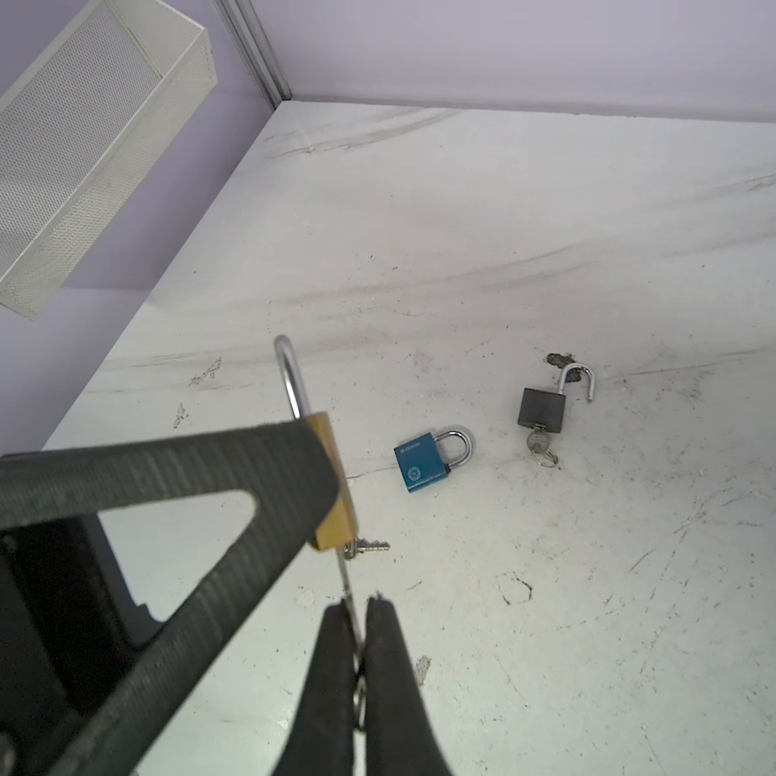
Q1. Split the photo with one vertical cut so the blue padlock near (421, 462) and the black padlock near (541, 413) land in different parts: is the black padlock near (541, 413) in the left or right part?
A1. right

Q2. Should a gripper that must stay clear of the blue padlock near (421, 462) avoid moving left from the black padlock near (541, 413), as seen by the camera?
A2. yes

